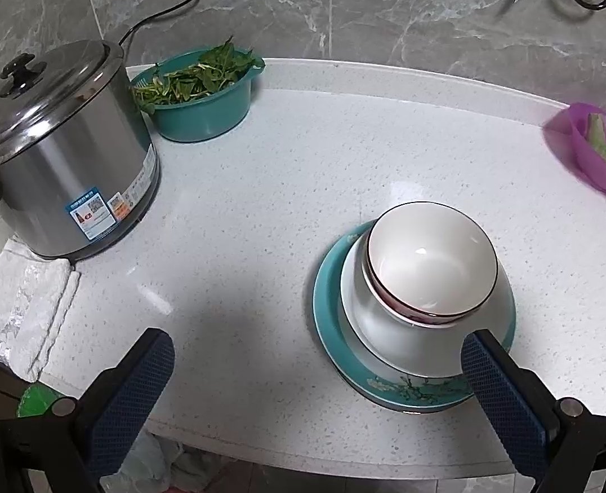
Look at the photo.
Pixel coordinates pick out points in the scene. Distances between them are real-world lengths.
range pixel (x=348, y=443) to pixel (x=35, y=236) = 0.416 m
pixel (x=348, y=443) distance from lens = 0.285 m
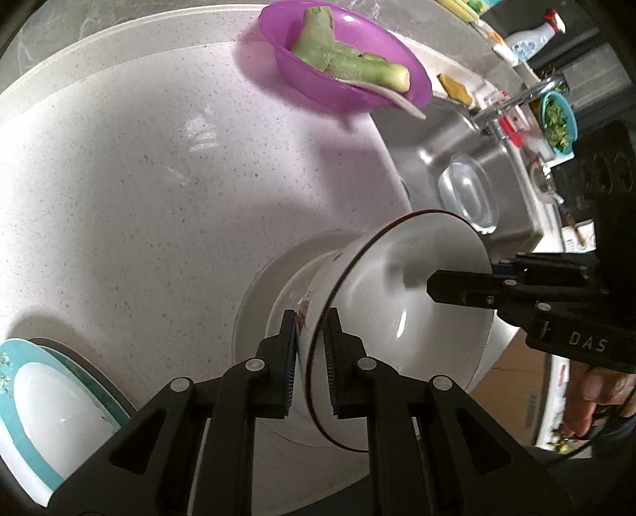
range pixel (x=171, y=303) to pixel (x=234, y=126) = 0.175 m
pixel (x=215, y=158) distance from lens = 0.200 m
